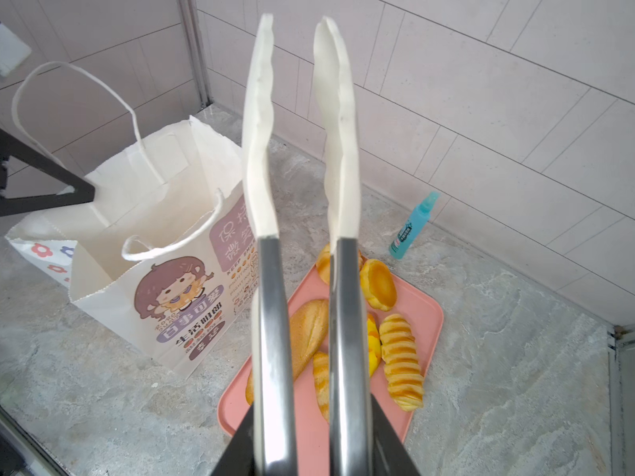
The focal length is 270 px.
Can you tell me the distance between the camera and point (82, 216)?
0.903 ft

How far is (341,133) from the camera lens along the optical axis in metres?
0.092

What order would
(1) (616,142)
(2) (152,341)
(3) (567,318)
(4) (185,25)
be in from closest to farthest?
(2) (152,341) → (1) (616,142) → (3) (567,318) → (4) (185,25)

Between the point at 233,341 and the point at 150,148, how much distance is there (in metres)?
0.304

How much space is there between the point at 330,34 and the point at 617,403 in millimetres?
769

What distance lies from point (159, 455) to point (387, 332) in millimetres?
383

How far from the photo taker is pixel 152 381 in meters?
0.404

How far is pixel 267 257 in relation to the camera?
0.072 meters

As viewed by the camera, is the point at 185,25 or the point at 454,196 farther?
the point at 185,25

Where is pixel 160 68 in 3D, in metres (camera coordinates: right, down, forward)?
(-0.395, -0.395, 0.695)

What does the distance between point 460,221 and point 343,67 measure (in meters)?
0.649

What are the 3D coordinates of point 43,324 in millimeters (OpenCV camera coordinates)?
(-455, 133, 427)

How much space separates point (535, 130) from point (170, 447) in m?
0.744

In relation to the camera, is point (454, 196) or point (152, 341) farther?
point (454, 196)

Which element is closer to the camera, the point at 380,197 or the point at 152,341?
the point at 152,341

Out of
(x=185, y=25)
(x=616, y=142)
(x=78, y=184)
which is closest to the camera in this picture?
(x=78, y=184)

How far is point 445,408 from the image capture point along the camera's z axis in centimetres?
44.3

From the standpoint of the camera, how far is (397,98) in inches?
22.03

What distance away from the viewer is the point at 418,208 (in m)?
0.499

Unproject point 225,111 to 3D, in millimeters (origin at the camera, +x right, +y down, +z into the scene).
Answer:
(-269, -341, 798)

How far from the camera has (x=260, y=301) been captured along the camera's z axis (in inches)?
2.67

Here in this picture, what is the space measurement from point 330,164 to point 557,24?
0.505 m

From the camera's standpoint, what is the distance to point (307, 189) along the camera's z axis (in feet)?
2.204
